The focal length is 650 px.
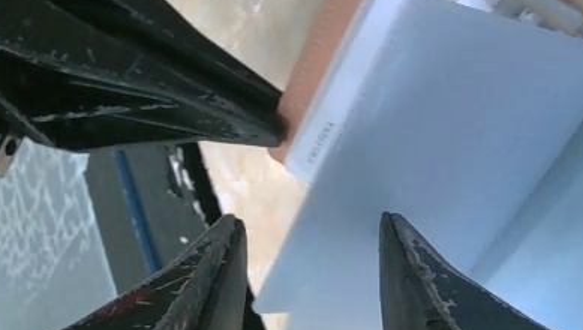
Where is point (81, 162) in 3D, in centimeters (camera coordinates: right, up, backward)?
(-13.5, 0.2, -42.5)

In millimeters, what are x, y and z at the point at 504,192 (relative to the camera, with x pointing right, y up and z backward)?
(53, -7, -160)

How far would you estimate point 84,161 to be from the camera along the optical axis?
1.385ft

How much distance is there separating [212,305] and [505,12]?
0.106 meters

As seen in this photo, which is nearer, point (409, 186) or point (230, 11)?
point (409, 186)

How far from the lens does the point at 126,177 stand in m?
0.378

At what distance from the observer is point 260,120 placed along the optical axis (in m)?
0.207

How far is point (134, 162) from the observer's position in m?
0.373

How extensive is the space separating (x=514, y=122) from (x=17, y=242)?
0.511 metres

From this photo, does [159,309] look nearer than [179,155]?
Yes

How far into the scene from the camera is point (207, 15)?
0.297m

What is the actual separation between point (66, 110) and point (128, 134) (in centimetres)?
2.3

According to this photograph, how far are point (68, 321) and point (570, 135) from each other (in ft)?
1.368

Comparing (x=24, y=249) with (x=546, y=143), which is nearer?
(x=546, y=143)

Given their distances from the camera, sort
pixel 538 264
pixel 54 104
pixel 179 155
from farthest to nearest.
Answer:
pixel 179 155 → pixel 54 104 → pixel 538 264

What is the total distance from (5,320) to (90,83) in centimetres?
49.8

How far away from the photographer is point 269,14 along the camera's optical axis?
259mm

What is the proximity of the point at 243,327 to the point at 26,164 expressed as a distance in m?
0.296

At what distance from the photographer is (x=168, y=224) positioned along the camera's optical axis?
0.348 metres

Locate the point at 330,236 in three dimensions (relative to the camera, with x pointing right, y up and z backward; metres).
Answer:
(0.009, -0.017, -0.152)

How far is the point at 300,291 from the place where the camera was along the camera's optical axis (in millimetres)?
160

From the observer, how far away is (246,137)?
0.214 meters

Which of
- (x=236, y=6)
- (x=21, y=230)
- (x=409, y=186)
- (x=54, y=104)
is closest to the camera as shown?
(x=409, y=186)
